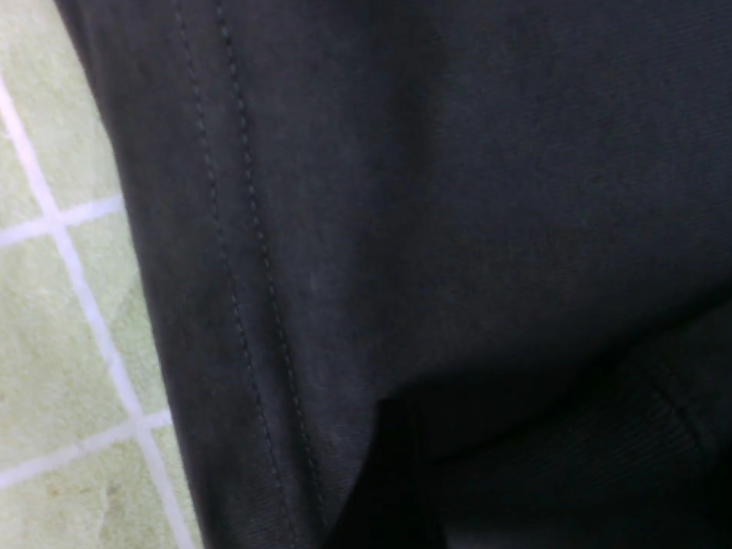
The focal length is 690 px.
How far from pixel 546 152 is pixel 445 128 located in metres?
0.017

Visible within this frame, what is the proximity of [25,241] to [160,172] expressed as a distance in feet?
0.088

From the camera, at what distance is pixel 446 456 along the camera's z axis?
9.9 centimetres

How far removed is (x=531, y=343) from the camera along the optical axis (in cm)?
11.8

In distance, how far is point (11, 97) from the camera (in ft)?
0.356

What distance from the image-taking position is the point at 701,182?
11.3 cm

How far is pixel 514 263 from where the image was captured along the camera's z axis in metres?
0.115

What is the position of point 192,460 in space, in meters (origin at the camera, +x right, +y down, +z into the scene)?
(-0.031, 0.033, 0.121)

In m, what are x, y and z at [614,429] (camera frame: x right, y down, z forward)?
(0.040, 0.025, 0.116)

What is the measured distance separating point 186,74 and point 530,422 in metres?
0.081

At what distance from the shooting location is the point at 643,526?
11.9cm

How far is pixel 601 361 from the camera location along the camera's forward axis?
0.394 feet

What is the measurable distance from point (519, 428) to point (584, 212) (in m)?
0.038

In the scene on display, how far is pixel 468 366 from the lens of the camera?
11.9 centimetres

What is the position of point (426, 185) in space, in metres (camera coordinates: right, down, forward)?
(0.010, -0.014, 0.113)

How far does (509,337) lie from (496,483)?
25mm

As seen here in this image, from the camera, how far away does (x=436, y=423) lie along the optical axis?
10.7 centimetres

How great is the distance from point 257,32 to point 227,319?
4.6 cm
